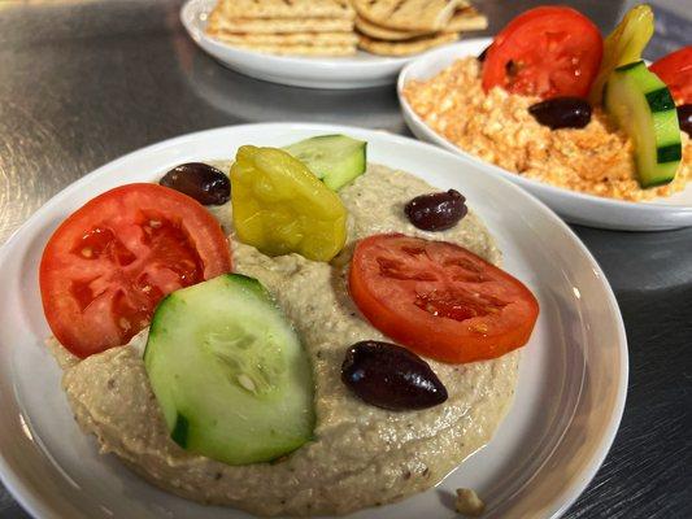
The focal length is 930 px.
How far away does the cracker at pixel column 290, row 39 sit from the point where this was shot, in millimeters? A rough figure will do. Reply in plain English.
452 millimetres.

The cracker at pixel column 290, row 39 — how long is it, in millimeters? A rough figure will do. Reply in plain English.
That's around 71 millimetres.

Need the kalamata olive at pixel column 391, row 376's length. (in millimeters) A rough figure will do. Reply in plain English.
28 millimetres end to end.

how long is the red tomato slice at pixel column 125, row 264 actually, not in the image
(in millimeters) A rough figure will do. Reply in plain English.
It measures roughly 56 millimetres.

